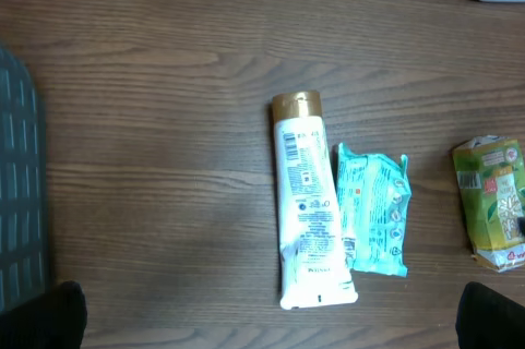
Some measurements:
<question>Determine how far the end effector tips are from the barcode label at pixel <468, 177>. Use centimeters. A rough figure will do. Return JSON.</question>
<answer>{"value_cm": 36}</answer>
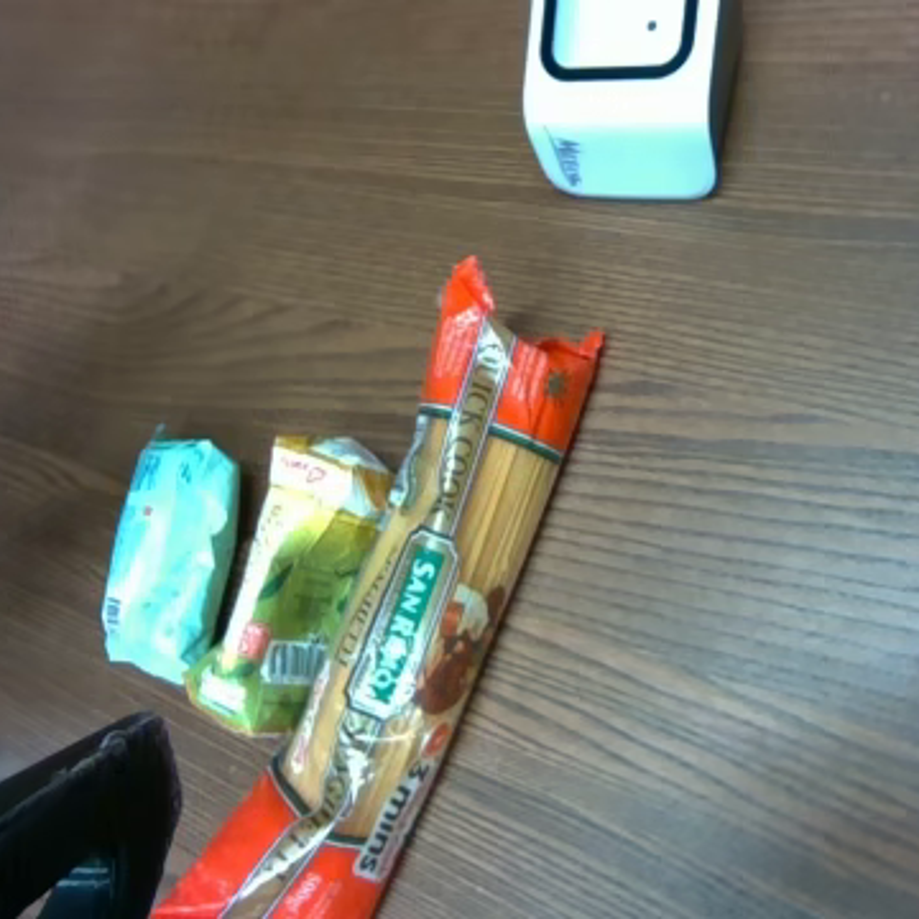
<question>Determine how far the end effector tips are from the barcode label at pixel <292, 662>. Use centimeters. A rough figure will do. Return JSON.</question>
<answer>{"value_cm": 31}</answer>
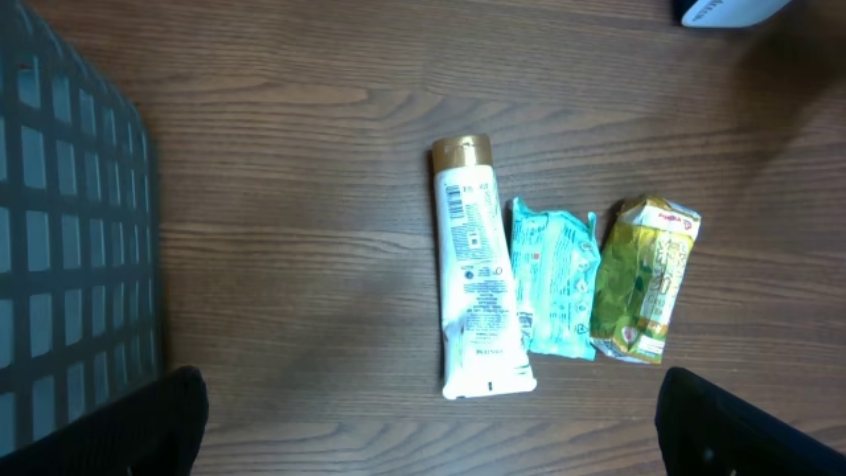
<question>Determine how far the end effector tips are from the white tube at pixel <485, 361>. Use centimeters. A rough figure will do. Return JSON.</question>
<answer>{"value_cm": 26}</answer>
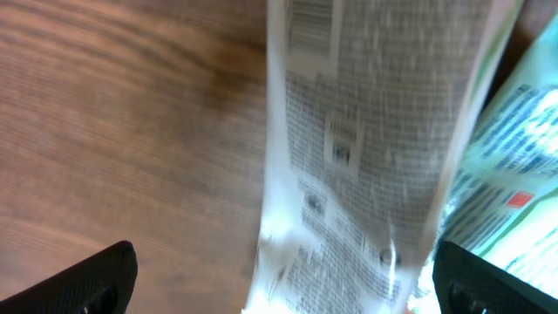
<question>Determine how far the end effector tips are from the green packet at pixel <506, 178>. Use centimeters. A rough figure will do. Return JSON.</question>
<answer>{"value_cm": 7}</answer>
